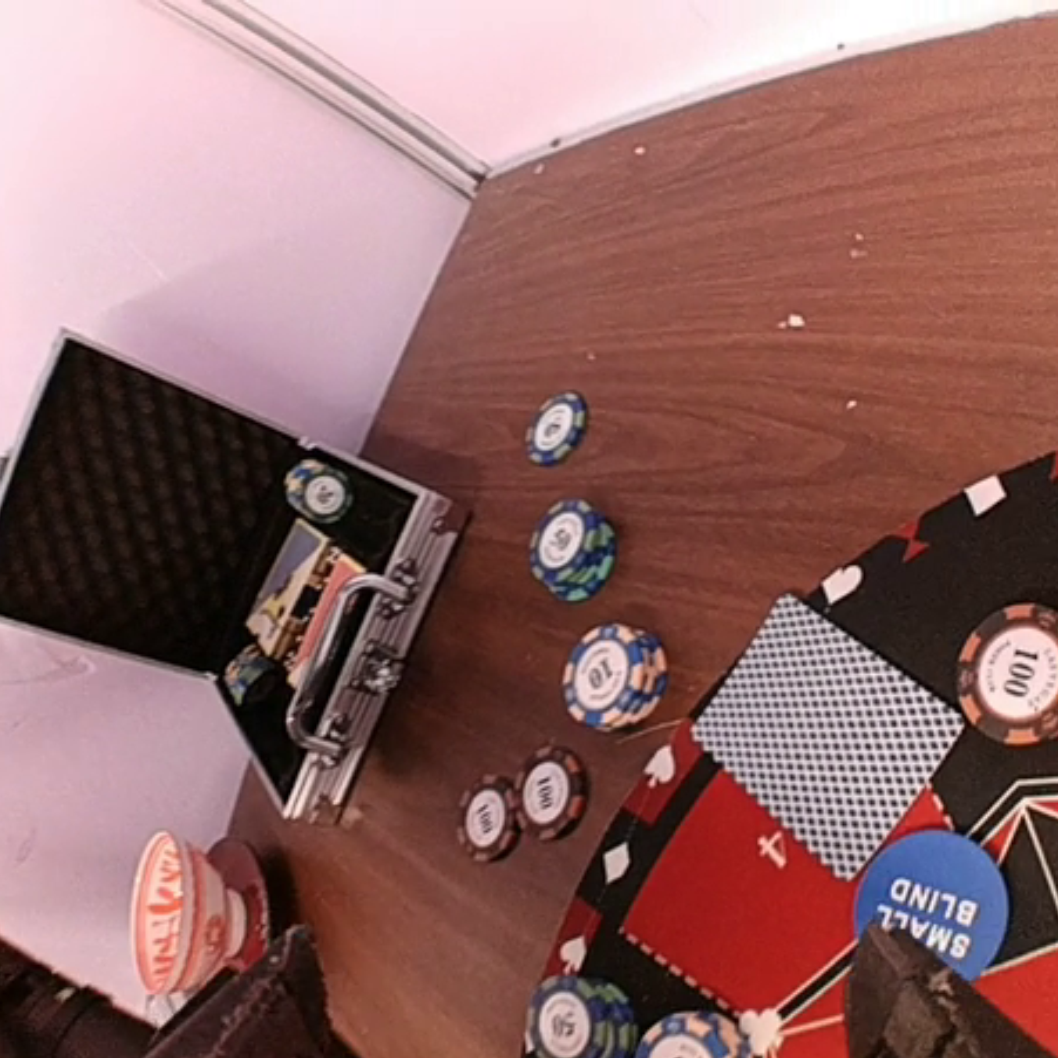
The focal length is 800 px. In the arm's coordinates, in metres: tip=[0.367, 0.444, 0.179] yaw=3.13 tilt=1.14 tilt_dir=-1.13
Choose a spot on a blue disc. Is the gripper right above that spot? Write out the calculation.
Blue disc: pixel (934, 885)
Where the gripper would land: (971, 951)
Error right in the picture ≈ -0.009 m
Error up in the picture ≈ 0.022 m
Picture right, in the arm's axes = (cos(yaw), sin(yaw)) = (cos(3.13), sin(3.13)) = (-1.000, 0.012)
Picture up, in the arm's axes = (-sin(yaw), cos(yaw)) = (-0.012, -1.000)
Move = error right × picture right + error up × picture up = -0.009 × (-1.000, 0.012) + 0.022 × (-0.012, -1.000) = (0.009, -0.022) m
Goal = tip + move = (0.367, 0.444) + (0.009, -0.022) = (0.376, 0.422) m
Length of the move = √(0.009² + (-0.022)²) = 0.024 m
Lined up (within 0.02 m)? 0.024 ≥ 0.02, so no
